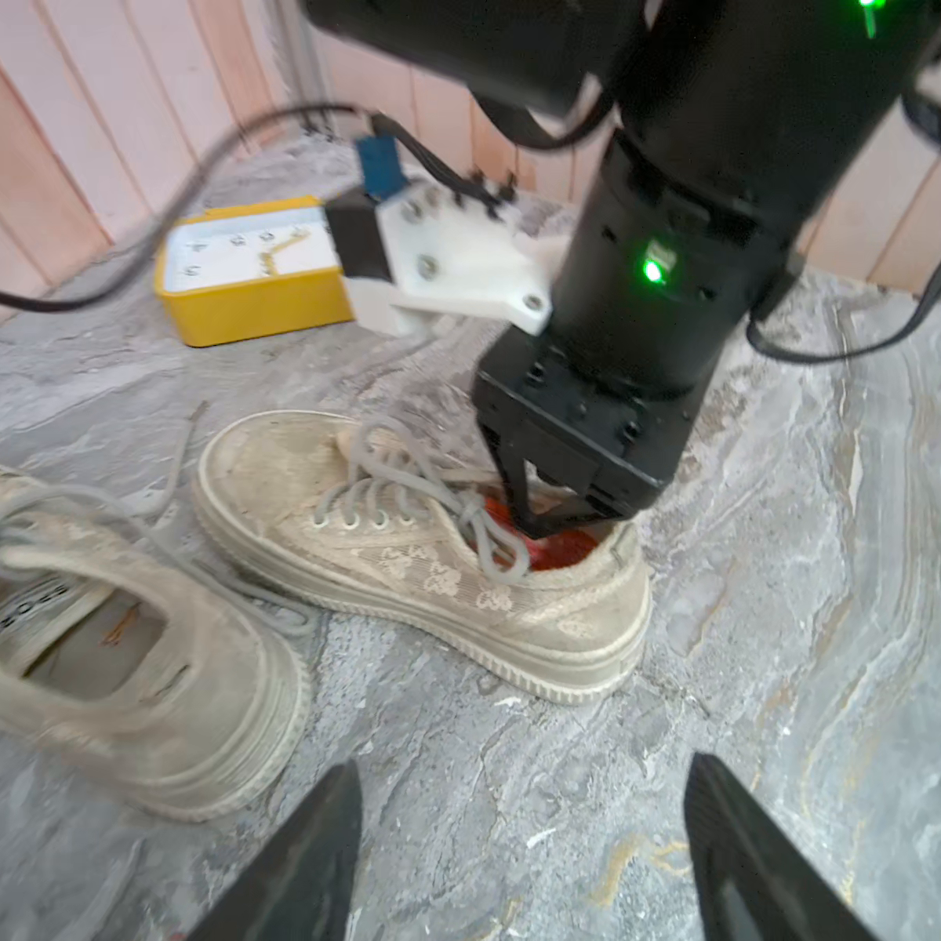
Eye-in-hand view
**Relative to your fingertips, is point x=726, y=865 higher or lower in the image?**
Lower.

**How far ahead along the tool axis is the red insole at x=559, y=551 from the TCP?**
12.8 centimeters.

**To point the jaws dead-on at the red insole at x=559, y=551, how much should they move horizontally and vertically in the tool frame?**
Right by 1.5 centimeters and down by 4.0 centimeters.

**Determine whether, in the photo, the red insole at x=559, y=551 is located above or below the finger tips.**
Above.

